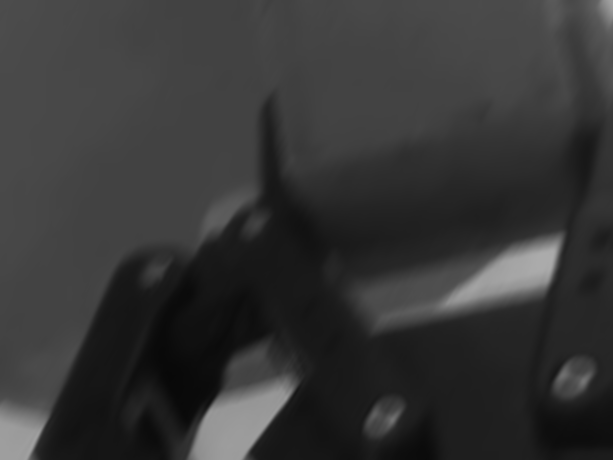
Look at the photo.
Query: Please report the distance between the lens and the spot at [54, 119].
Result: 39.9 cm from the camera.
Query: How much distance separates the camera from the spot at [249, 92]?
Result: Around 39.7 cm.
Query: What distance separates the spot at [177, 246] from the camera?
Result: The spot at [177, 246] sits about 44.0 cm away.
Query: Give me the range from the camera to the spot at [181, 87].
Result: Roughly 39.4 cm.
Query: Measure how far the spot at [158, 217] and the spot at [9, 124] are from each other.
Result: It's about 6.0 cm.
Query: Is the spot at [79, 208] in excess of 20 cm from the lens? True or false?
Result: true
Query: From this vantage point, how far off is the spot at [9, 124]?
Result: The camera is 39.9 cm from the spot at [9, 124].
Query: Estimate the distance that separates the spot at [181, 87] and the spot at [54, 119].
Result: They're about 4.1 cm apart.
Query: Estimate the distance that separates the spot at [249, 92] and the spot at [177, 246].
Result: Best guess: 7.0 cm.
